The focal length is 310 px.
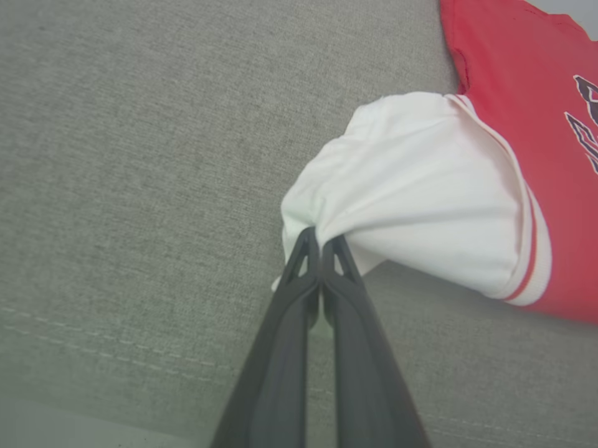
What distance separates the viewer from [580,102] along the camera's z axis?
0.220m

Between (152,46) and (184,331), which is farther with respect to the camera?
(152,46)

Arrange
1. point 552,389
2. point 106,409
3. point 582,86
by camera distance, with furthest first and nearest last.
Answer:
point 582,86 → point 552,389 → point 106,409

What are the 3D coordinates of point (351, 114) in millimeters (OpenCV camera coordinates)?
(29, -62, 168)

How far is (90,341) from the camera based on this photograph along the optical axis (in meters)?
0.120

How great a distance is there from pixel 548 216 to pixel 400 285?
87 millimetres

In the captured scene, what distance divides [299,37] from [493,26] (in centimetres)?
18.7

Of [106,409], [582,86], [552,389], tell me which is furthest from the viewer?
[582,86]

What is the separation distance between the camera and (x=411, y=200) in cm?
12.4

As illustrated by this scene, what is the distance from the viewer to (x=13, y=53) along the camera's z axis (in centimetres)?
15.2

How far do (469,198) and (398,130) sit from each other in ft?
0.157

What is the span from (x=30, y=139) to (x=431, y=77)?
0.224 metres

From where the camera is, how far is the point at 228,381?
12.1cm

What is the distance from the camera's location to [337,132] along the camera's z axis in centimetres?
16.2

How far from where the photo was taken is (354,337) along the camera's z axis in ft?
0.216

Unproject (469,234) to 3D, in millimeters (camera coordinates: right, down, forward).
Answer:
(75, 5, 126)

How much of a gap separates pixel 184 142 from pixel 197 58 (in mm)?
55

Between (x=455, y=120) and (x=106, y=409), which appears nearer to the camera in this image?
(x=106, y=409)

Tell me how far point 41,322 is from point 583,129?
33.9cm

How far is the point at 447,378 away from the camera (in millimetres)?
133

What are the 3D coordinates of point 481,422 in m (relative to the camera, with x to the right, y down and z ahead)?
(0.083, 0.092, 0.130)

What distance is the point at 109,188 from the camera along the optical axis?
13.7cm

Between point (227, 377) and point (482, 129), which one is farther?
point (482, 129)
